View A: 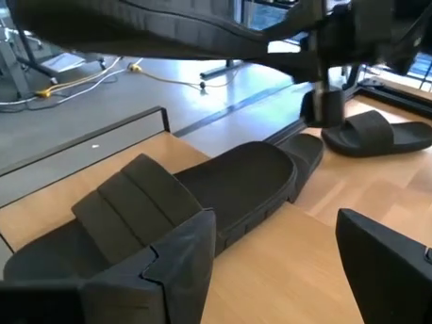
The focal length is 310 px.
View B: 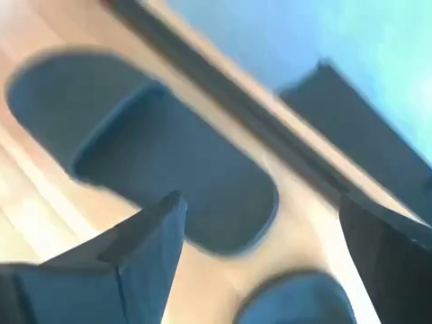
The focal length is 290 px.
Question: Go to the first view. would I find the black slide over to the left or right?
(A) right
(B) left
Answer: (A) right

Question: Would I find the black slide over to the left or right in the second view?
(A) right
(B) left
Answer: (B) left

